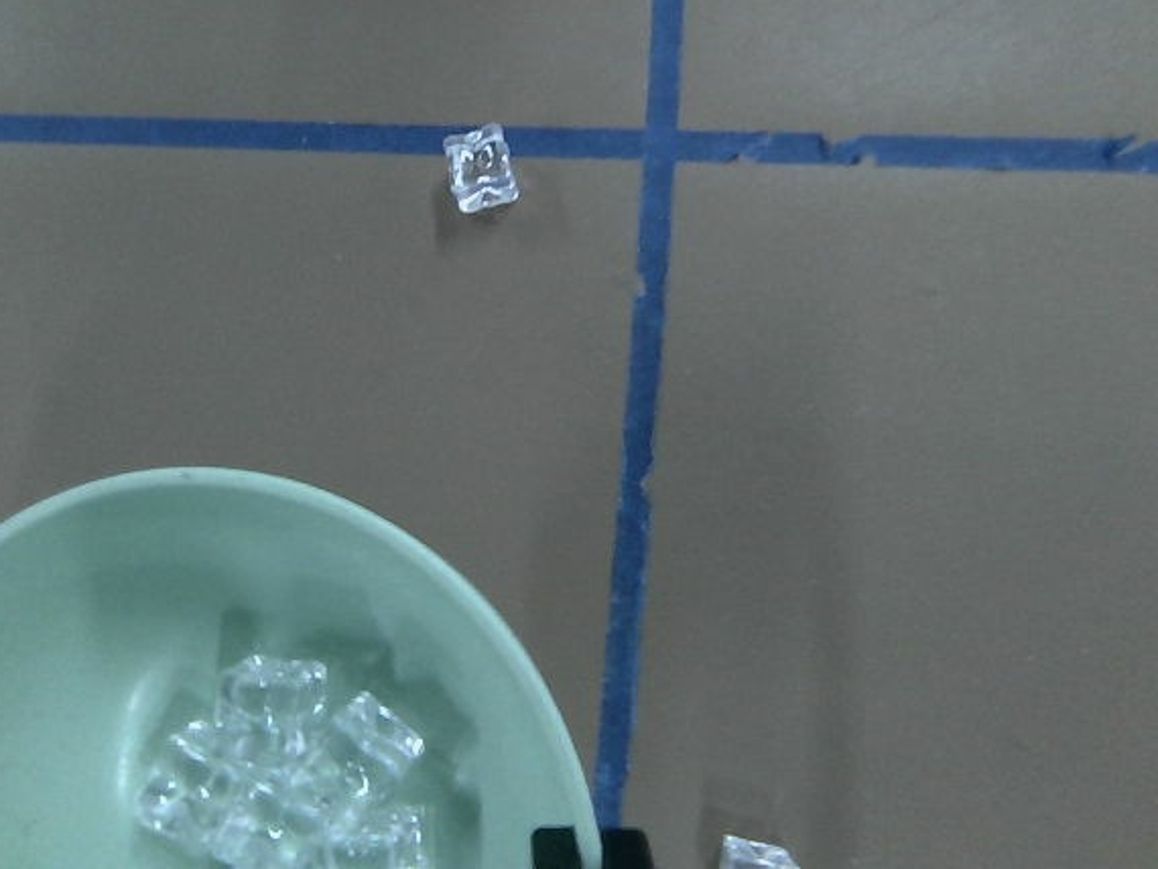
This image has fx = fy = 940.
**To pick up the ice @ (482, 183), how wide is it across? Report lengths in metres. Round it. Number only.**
0.02

